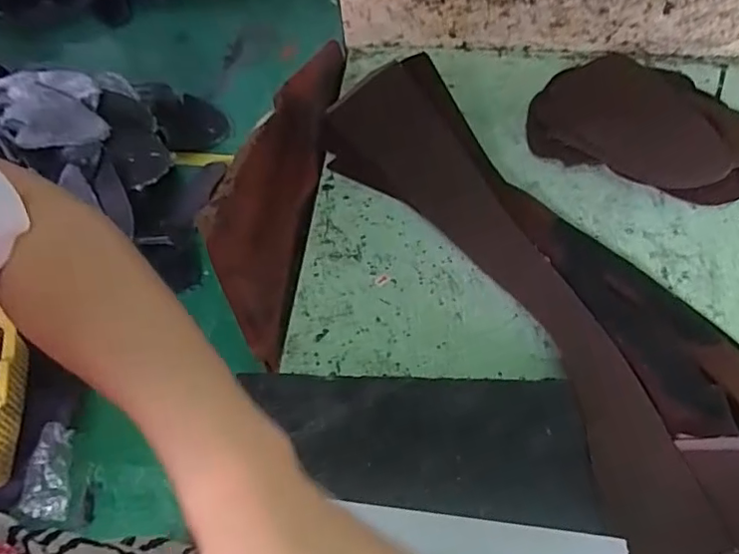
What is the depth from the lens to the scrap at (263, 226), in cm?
47.3
